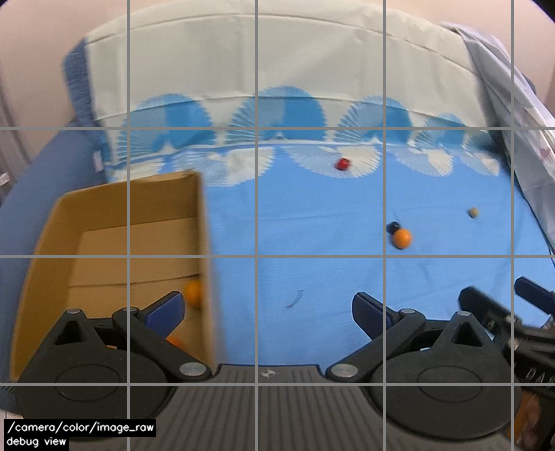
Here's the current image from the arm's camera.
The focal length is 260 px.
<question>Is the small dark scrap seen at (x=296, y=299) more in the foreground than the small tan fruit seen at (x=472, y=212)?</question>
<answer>Yep.</answer>
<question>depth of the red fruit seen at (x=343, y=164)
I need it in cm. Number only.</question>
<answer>60.4</answer>
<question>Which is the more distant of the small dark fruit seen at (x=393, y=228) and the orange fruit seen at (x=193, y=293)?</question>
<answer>small dark fruit</answer>
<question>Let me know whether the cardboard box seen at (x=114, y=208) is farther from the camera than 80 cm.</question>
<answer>Nope.</answer>
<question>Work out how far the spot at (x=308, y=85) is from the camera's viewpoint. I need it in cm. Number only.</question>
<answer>57.9</answer>
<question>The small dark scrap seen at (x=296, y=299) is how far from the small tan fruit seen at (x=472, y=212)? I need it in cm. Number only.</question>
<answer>52.8</answer>
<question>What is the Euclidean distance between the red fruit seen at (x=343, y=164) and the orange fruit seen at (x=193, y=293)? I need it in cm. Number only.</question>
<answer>46.5</answer>
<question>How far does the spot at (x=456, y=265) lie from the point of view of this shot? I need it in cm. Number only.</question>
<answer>43.2</answer>
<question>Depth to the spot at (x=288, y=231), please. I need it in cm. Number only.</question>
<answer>49.1</answer>
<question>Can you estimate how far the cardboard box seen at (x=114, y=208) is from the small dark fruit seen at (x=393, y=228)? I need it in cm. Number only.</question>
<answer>54.1</answer>
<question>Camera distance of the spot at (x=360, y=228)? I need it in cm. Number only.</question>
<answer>49.7</answer>
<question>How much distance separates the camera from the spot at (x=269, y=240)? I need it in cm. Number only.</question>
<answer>47.8</answer>
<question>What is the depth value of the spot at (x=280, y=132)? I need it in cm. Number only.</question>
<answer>65.1</answer>
